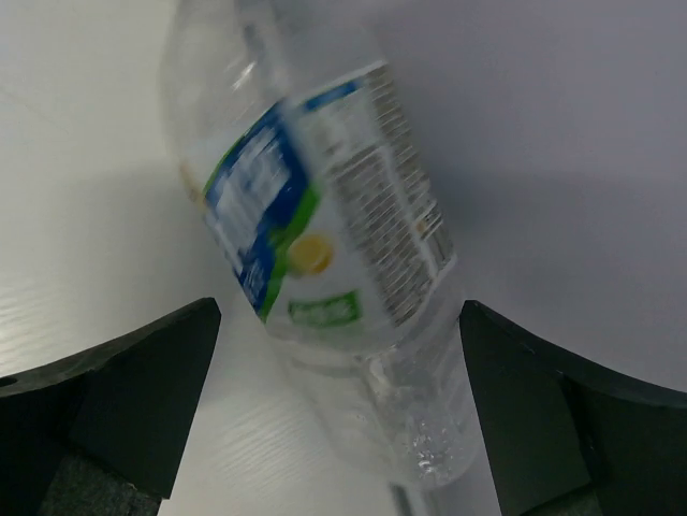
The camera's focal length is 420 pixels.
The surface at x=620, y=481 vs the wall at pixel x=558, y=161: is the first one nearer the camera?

Yes

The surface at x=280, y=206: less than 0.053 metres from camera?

No

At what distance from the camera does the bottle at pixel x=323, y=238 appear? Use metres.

About 0.11 metres from the camera.

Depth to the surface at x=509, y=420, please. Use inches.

I'd say 4 inches.

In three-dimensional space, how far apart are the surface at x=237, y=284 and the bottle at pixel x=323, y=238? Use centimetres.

About 7 centimetres, straight-line.

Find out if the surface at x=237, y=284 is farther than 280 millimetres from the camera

No

